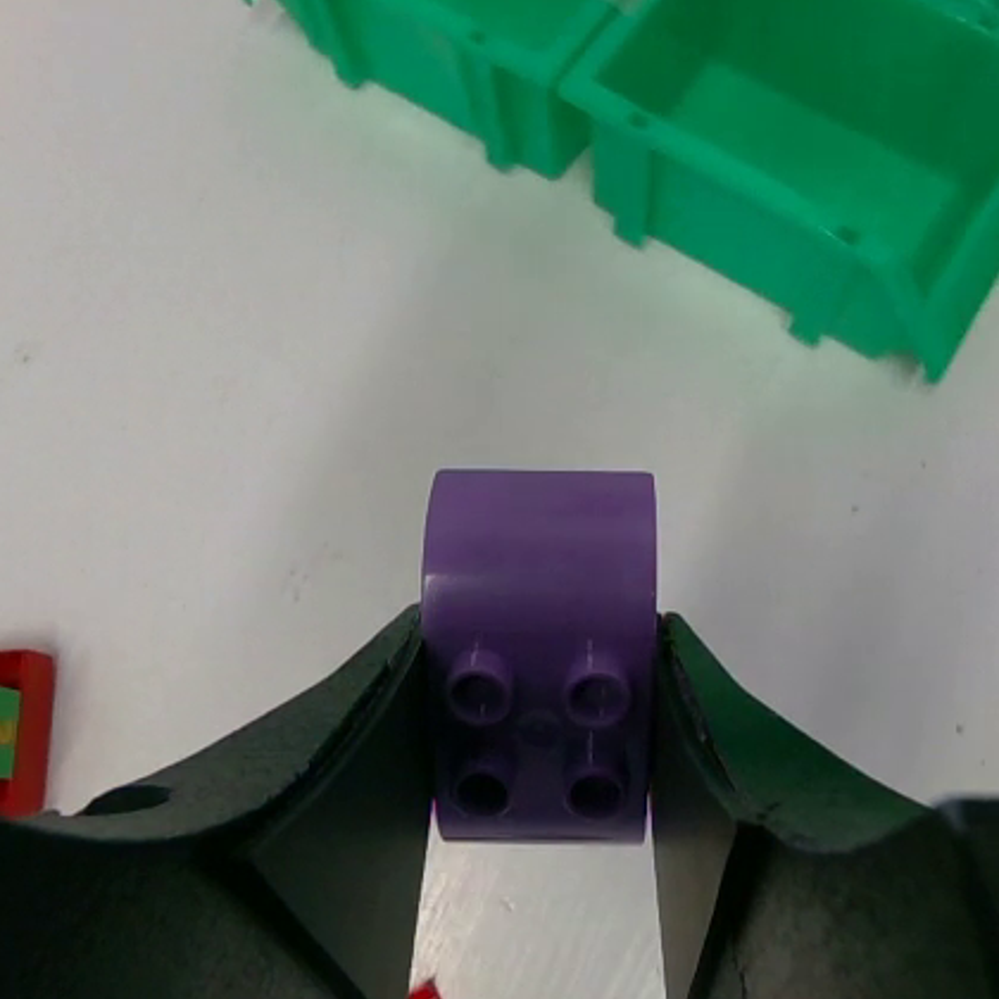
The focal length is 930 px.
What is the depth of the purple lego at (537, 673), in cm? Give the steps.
Real span ~ 5.3 cm
Endpoints: (535, 837), (540, 473)
Span in the image = sqrt((540 - 535)**2 + (837 - 473)**2) = 364 px
Distance from the camera = focal length * real span / span in the image = 930 * 5.3 / 364 = 13.5 cm
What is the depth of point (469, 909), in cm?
33.8
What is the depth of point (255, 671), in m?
0.36
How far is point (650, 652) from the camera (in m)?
0.13
